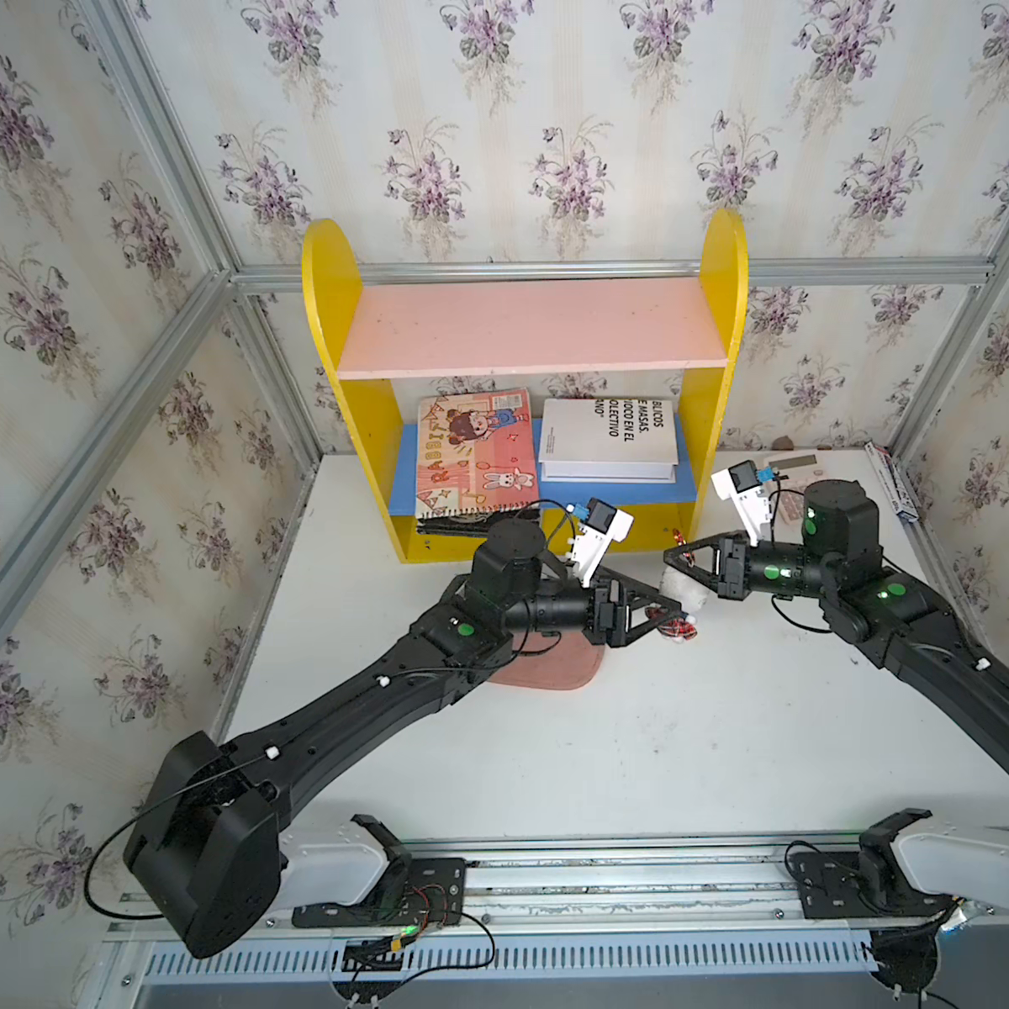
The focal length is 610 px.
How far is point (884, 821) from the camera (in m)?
0.691
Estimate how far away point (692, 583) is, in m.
0.698
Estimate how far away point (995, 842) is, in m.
0.547
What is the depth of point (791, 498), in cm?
114.2
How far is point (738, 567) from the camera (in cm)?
64.2
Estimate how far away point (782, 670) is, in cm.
93.2
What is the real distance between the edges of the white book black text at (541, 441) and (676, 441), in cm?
21.9
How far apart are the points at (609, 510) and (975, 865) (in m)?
0.460
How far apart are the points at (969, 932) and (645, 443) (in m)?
0.755
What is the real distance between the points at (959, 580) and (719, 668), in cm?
51.3
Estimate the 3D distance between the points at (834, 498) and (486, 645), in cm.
36.0
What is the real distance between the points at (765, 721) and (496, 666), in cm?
47.9
